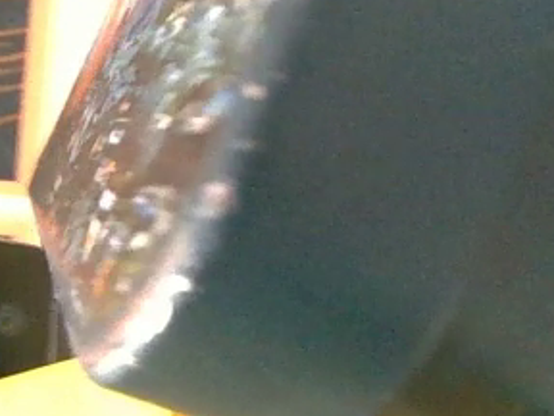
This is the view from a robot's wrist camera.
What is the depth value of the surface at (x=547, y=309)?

around 6 cm

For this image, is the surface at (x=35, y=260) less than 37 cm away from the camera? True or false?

true

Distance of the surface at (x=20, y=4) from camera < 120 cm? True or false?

true

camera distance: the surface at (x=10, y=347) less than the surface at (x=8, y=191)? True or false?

true

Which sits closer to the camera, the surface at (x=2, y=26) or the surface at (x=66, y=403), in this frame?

the surface at (x=66, y=403)

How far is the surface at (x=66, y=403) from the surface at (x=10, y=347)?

around 8 cm

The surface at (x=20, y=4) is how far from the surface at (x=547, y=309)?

around 62 cm

